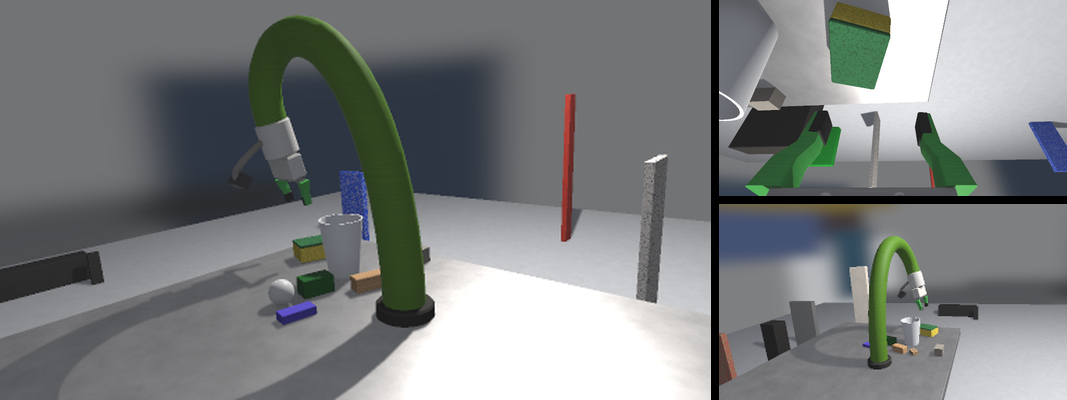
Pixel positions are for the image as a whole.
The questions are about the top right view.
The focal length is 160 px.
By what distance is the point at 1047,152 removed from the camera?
81.17 inches

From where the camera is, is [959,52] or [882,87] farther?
[959,52]

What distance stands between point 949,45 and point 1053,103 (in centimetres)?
174.4

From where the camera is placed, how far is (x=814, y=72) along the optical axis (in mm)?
257

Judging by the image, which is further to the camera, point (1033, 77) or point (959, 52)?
point (1033, 77)

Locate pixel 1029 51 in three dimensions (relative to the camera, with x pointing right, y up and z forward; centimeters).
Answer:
(111.4, 38.3, 126.4)

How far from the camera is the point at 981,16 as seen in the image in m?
1.038

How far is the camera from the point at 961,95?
1777 mm

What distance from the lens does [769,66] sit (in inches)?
9.69

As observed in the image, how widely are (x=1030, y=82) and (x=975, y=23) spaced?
1025 mm

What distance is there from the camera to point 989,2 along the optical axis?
96.9 centimetres

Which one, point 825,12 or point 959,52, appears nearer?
point 825,12

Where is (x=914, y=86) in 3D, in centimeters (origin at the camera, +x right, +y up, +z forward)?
(4.0, 2.1, 28.7)

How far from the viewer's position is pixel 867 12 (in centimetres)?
17.1

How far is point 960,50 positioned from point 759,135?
1.685 meters

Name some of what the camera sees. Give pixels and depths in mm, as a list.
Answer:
- block (766, 99): 275 mm
- cup (742, 54): 141 mm
- sponge (857, 45): 167 mm

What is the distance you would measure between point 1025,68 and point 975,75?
0.422 m

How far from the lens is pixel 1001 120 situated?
228.8 cm
